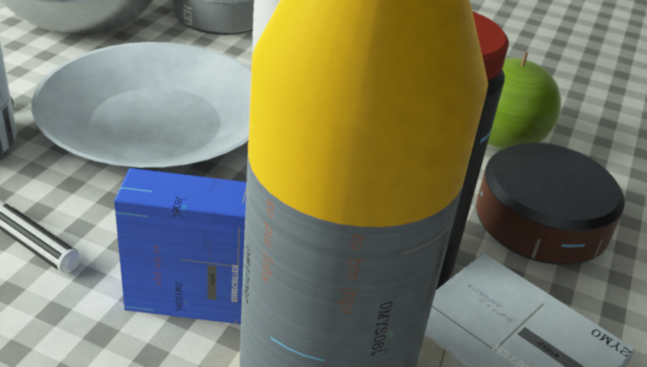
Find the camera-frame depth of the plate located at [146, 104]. 21.6 in
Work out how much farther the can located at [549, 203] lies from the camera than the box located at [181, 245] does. 3.2 in
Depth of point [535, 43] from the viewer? 27.3 in
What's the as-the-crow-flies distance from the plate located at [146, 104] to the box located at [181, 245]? 8.2 in
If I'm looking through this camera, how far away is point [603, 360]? 14.4 in
